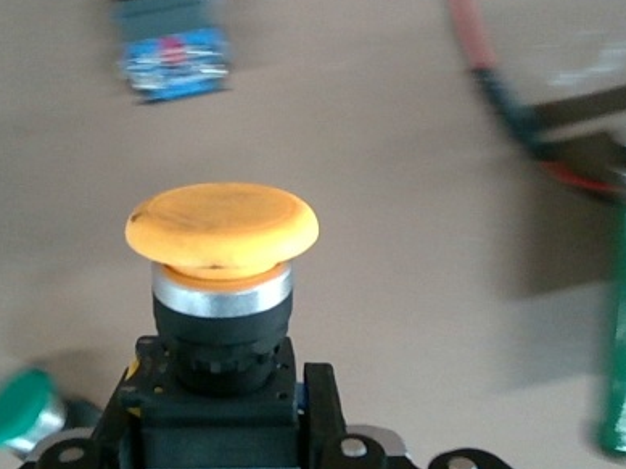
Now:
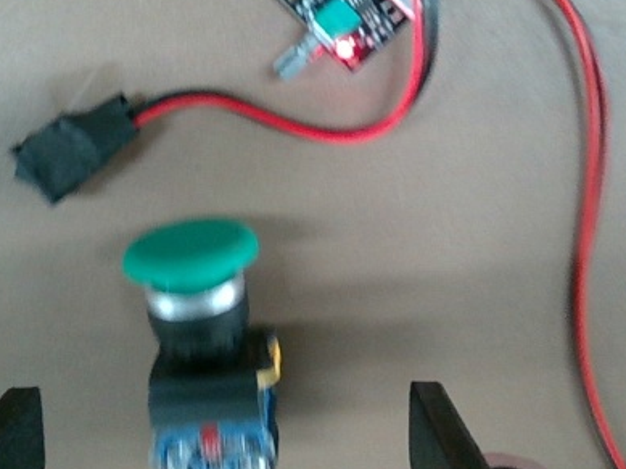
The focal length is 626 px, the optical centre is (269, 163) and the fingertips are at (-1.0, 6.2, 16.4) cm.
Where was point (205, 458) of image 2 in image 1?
[167, 62]
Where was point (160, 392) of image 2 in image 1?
[123, 8]
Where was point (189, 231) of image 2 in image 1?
out of view
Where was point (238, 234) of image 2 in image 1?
out of view
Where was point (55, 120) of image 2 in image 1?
out of view
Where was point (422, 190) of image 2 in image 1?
out of view
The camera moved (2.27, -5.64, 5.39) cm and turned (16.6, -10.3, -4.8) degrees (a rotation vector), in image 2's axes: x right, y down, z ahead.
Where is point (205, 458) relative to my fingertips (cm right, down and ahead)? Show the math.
In image 1: (167, 62)
Lens distortion: small
Without the rotation = (167, 62) rotated by (-16.6, 10.3, 4.8) degrees = (282, 242)
Parallax in y = 242 - 458 = -216 px
Pixels from centre = 242 - 163 = 79 px
Depth = (focal length × move down - pixels from centre × move ahead) / parallax = (626 × (-5.64) - 79 × 5.39) / (-216) = (-3530.64 - 425.81) / (-216) = -3956.45 / (-216) = 18.3 cm
Right of the camera = (x - centre x) × depth / focal length = (205 - 269) × 18.3 / 626 = -1.9 cm
Down from the camera = (y - centre y) × depth / focal length = (458 - 163) × 18.3 / 626 = 8.6 cm
From the fingertips = (right, down, depth) - fingertips = (-1.9, 8.6, 18.3) - (-1.0, 6.2, 16.4) = (-0.9, 2.4, 1.9) cm
Between the fingers? no
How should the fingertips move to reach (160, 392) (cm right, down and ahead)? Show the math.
In image 1: (123, 8)
Lens distortion: small
Without the rotation = (123, 8) rotated by (-16.6, 10.3, 4.8) degrees = (247, 188)
Parallax in y = 188 - 392 = -204 px
Pixels from centre = 188 - 163 = 25 px
Depth = (focal length × move down - pixels from centre × move ahead) / parallax = (626 × (-5.64) - 25 × 5.39) / (-204) = (-3530.64 - 134.75) / (-204) = -3665.39 / (-204) = 18.0 cm
Right of the camera = (x - centre x) × depth / focal length = (160 - 269) × 18.0 / 626 = -3.1 cm
Down from the camera = (y - centre y) × depth / focal length = (392 - 163) × 18.0 / 626 = 6.6 cm
From the fingertips = (right, down, depth) - fingertips = (-3.1, 6.6, 18.0) - (-1.0, 6.2, 16.4) = (-2.1, 0.4, 1.6) cm
Between the fingers? maybe
